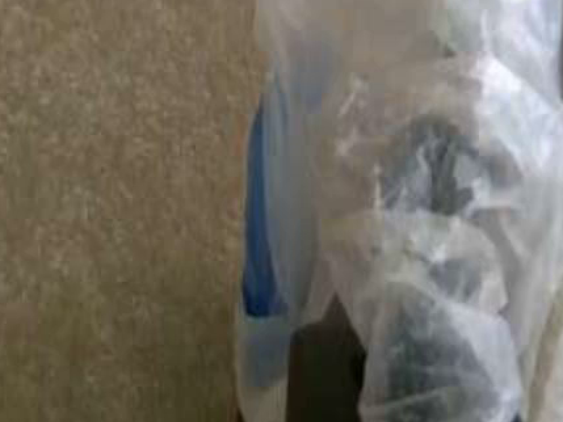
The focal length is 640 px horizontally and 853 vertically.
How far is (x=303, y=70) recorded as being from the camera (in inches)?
5.55

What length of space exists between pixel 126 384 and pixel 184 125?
0.122 metres

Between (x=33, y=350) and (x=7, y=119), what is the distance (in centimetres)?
10.0

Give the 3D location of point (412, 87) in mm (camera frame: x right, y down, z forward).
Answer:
(24, -16, 116)

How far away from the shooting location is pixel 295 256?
144 millimetres

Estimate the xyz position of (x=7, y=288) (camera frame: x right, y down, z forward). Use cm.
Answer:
(-14.7, 3.2, 34.9)

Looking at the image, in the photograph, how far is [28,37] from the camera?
0.387m

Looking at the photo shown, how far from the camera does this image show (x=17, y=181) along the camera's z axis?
0.364m

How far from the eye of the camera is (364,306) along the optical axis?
11.0 cm

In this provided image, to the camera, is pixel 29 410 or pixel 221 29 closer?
pixel 29 410

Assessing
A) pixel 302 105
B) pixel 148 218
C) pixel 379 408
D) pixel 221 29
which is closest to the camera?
pixel 379 408

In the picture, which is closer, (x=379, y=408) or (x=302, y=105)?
(x=379, y=408)

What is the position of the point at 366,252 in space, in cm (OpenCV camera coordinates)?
(1.5, 0.6, 11.2)

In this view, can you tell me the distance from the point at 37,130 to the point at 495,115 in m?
0.315

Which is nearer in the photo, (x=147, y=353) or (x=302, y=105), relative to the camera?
(x=302, y=105)

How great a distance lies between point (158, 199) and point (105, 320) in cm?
6.1

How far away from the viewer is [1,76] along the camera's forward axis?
377 mm

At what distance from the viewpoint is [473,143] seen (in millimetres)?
112

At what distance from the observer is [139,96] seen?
394mm

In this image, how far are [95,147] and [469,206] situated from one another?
304 millimetres

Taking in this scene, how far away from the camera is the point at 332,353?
0.121 metres

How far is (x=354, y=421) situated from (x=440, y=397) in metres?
0.017

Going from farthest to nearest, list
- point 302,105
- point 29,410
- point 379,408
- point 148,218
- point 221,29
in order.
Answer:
point 221,29 > point 148,218 > point 29,410 > point 302,105 > point 379,408
